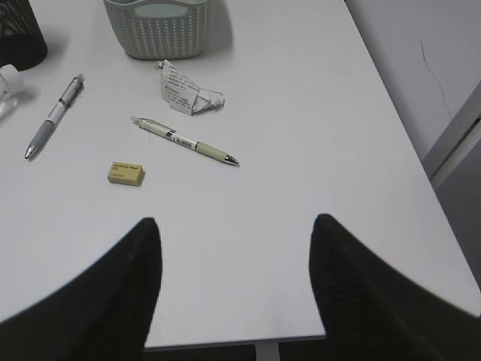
Q: Report the depth value at the basket @ column 154, row 29.
A: roughly 19.1 in
Q: Report the depth value at the paper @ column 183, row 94.
A: roughly 18.1 in
Q: Report the depth value at the pen @ column 74, row 88.
A: roughly 18.8 in
